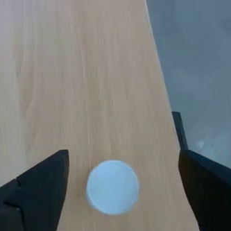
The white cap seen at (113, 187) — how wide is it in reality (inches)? 1.1 in
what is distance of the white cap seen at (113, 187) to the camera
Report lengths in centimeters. 11.3 cm
